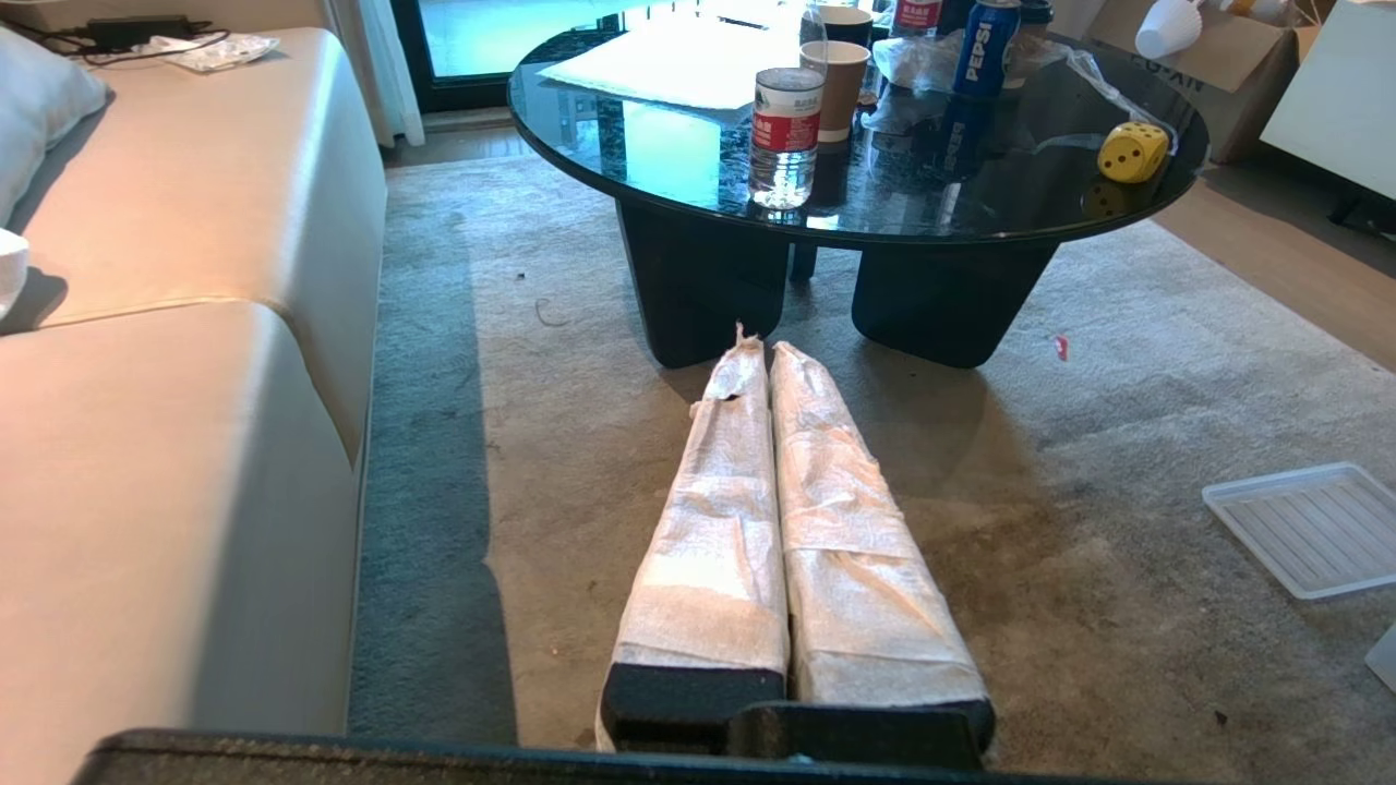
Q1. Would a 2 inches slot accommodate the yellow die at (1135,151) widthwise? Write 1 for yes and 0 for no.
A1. 0

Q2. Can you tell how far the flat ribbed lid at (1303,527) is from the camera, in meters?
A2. 0.978 meters.

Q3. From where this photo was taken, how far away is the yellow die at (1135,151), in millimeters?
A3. 752 millimeters.

